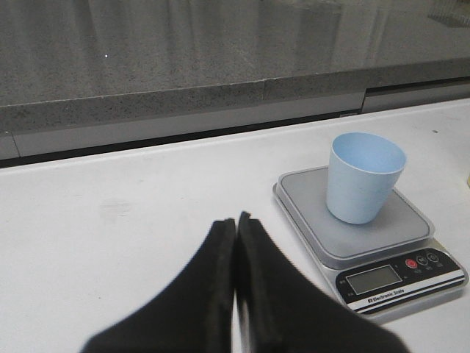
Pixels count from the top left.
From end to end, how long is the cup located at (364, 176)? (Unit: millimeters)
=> Best guess, 102mm.
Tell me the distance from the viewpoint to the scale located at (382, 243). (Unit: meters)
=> About 0.390m from the camera.
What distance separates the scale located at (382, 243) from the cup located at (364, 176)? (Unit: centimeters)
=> Roughly 8.7cm.
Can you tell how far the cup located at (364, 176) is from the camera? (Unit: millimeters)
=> I'd say 354mm.
